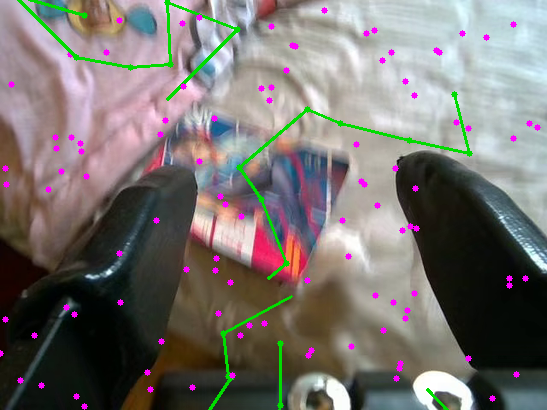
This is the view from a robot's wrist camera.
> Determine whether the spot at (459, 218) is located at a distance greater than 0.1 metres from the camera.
no
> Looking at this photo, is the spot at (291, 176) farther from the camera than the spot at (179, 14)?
no
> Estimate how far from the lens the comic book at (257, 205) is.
0.376 metres
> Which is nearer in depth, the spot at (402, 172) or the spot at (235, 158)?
the spot at (402, 172)
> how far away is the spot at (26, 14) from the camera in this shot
0.431 metres
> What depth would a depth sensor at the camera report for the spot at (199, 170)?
0.402 metres
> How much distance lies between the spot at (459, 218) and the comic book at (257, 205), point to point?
0.310 metres
